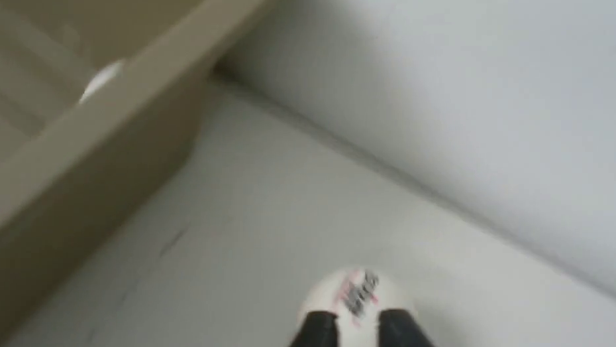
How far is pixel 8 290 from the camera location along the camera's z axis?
182 mm

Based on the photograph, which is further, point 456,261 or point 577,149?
point 456,261

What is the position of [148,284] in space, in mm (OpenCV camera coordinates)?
(-58, 40, 220)

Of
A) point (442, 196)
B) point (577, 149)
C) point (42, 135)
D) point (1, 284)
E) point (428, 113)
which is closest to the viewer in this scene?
point (42, 135)

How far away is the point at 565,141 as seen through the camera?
0.647 ft

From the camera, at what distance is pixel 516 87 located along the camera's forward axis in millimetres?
195

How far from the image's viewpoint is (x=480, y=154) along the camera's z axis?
0.733 ft

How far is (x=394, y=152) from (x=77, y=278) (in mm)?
131

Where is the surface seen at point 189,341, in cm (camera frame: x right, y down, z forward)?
(-4.1, 5.8, 20.9)

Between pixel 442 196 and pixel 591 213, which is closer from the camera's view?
pixel 591 213

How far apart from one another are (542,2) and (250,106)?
0.451ft

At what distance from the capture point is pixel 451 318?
0.713 ft

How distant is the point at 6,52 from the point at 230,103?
9.9cm

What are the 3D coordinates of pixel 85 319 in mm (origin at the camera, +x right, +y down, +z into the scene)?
(-77, 51, 212)

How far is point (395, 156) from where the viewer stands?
9.89 inches

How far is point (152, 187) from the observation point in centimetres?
23.5

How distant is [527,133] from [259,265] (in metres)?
0.11

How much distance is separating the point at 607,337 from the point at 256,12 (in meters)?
0.17

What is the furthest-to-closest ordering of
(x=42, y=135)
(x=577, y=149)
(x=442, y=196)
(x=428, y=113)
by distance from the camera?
(x=442, y=196)
(x=428, y=113)
(x=577, y=149)
(x=42, y=135)

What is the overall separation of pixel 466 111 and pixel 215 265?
10.8 centimetres

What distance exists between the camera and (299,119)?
26.8 cm

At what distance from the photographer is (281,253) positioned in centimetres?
23.0

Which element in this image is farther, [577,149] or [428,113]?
[428,113]
